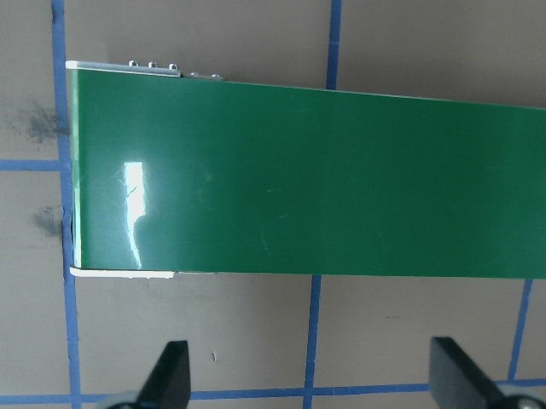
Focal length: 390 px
i need the depth for point <424, 91>
Give it in cm. Reply in plain English.

The distance from the camera to point <424, 91> is 38.4 centimetres.

Could you estimate how far point <162, 300> is from the camera in cm? Reply in plain English.

The distance from the camera to point <162, 300> is 39.1 centimetres.

Q: distance between point <450, 211> and point <13, 233> in cm? Reply in plain English.

distance from point <450, 211> to point <13, 233> is roughly 39.2 centimetres

From this vantage point, how far off is point <450, 211> in cm? Reply in plain English.

The camera is separated from point <450, 211> by 33.3 centimetres.

How far is point <245, 203> from me, looking through this camera in cm? Reply in plain English.

The camera is separated from point <245, 203> by 31.3 centimetres.

Distance of point <13, 233> from the lens in cm? Reply in plain English.

Point <13, 233> has a depth from the camera of 36.3 centimetres.

Let me know the depth of point <526, 245>. Give it in cm. Reply in plain English.

Looking through the camera, point <526, 245> is about 34.7 centimetres away.

Could you work out the distance between point <377, 394> and point <245, 203> in cm? Reply in plain English.

The distance of point <377, 394> from point <245, 203> is about 28.4 centimetres.

